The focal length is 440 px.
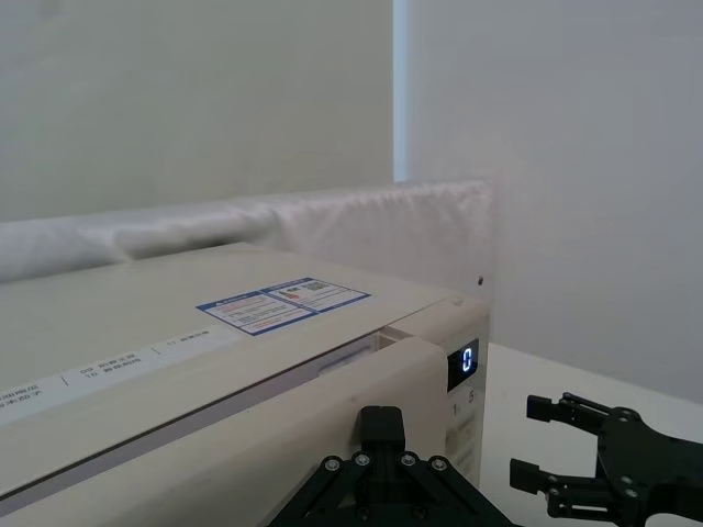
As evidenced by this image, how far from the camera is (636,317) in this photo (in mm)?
774

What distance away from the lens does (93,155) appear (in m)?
0.478

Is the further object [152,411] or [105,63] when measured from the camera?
[105,63]

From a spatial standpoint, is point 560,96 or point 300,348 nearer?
point 300,348

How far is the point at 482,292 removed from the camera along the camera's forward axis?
0.910 m

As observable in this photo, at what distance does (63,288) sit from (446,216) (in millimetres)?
615

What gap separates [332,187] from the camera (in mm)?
777

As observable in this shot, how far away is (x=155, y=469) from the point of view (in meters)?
0.141

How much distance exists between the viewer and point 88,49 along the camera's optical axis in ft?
1.516

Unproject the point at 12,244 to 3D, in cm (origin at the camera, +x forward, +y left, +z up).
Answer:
(33.4, 26.5, 1.5)

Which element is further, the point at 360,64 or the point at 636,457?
the point at 360,64

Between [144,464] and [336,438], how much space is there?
0.067 metres

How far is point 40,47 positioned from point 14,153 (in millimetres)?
109

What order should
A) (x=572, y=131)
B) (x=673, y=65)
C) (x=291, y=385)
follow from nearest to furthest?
(x=291, y=385) < (x=673, y=65) < (x=572, y=131)

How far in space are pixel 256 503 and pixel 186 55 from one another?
554mm

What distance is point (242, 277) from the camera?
0.335 meters

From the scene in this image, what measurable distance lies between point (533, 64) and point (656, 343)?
1.791ft

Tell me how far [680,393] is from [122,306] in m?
0.893

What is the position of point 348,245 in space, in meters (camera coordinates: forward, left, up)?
(0.612, 0.009, 0.026)

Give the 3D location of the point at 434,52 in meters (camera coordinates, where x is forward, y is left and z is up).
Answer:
(0.878, -0.160, 0.430)

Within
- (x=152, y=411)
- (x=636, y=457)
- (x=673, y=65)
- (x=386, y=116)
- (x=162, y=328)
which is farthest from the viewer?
(x=386, y=116)

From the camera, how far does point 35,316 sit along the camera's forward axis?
10.06 inches

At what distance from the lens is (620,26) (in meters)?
0.701
